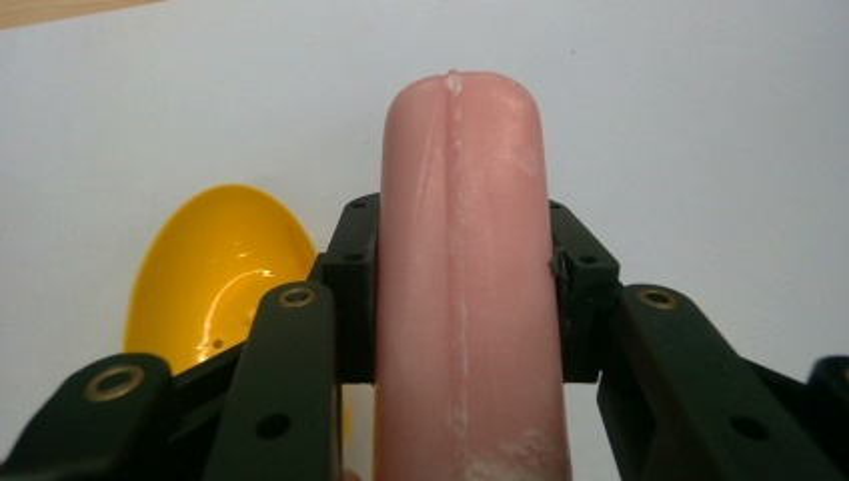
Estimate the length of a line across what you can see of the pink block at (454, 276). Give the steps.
Real span: about 3.2 cm
Endpoints: (379, 276), (551, 276)
Span in pixels = 551 - 379 = 172 px
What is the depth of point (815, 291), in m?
0.245
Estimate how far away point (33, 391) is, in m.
0.186
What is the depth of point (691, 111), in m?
0.294
